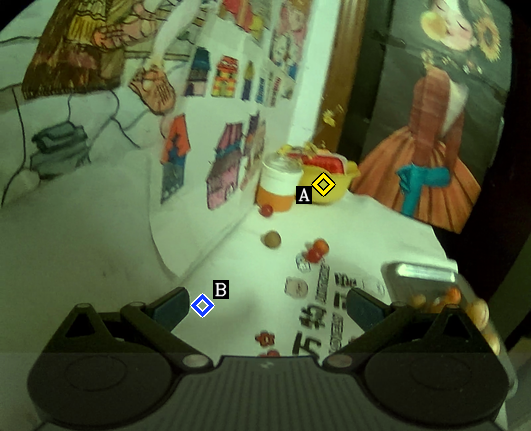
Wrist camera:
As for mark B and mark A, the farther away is mark A.
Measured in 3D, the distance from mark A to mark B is 38.3cm.
